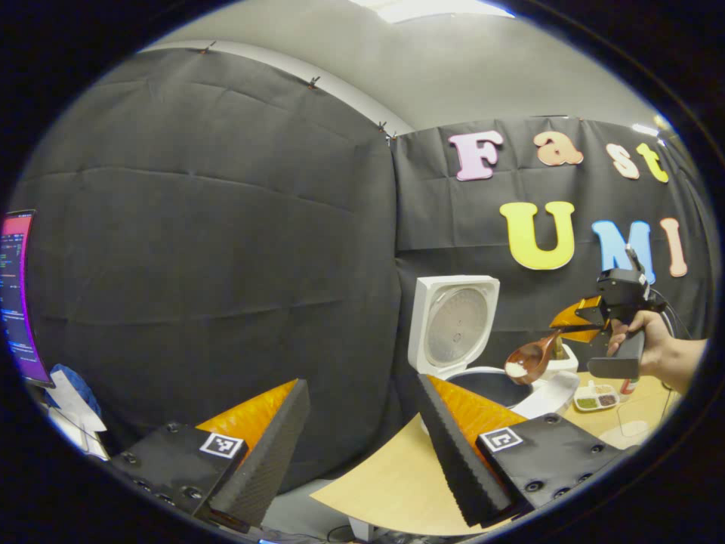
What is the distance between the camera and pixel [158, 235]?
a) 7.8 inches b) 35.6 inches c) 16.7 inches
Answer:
c) 16.7 inches
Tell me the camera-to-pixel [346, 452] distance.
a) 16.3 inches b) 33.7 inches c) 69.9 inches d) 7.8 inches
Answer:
b) 33.7 inches
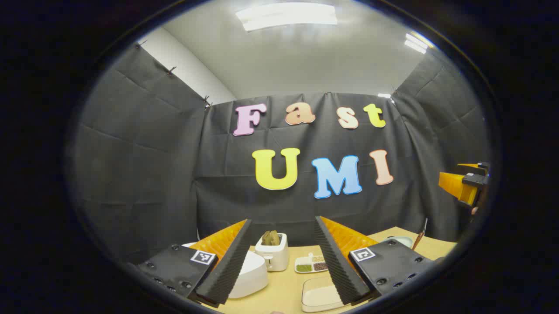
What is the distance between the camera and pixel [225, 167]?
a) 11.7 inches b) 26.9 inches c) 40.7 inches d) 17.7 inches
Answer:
c) 40.7 inches
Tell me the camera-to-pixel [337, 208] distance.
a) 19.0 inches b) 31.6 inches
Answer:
b) 31.6 inches
